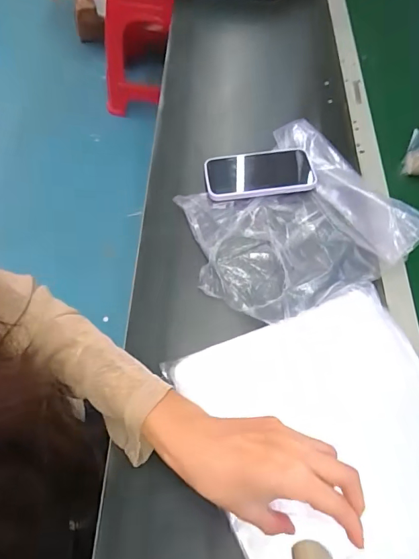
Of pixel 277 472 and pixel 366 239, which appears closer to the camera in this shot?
pixel 277 472

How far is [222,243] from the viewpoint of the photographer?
53.1 cm

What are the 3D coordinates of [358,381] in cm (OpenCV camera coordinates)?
(15.4, 10.5, 44.2)

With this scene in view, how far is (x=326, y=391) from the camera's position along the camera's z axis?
1.455 feet

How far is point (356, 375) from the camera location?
44.4 centimetres

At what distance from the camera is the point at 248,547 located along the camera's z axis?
37.8 cm

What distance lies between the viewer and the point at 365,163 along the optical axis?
23.87 inches

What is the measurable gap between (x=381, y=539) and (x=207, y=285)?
0.297m

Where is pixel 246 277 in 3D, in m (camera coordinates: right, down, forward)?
(0.044, -0.003, 0.517)

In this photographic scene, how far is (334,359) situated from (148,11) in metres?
1.298

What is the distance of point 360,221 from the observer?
0.530 metres

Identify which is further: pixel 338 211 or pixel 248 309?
pixel 338 211

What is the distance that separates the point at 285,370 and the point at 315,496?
0.536ft

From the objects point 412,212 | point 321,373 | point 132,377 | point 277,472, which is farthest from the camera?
point 412,212

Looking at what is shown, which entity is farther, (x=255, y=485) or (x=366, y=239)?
(x=366, y=239)

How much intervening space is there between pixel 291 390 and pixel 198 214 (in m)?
0.255

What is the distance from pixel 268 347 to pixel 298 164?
0.293 meters

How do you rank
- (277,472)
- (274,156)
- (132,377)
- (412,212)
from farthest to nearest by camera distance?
(274,156) > (412,212) > (132,377) > (277,472)

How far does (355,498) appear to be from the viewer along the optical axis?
31.4cm

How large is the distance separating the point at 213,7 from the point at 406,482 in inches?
34.07

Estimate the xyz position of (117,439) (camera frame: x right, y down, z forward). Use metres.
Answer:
(-0.091, 0.155, 0.411)

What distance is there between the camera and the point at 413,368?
43.4 cm

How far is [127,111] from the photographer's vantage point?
1.639 metres
